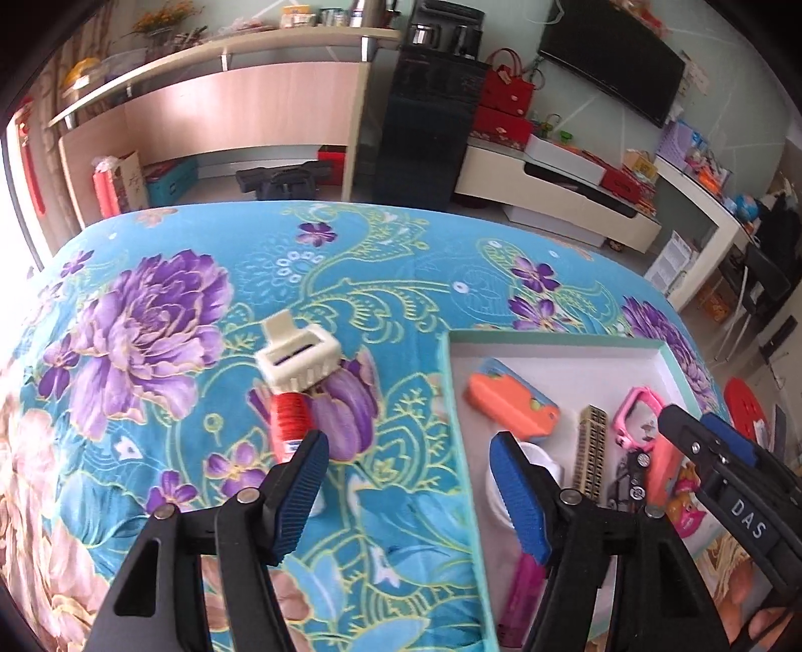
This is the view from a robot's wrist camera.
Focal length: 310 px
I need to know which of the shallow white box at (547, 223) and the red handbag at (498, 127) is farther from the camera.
The shallow white box
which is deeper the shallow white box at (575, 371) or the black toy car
The shallow white box
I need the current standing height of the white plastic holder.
1.0 inches
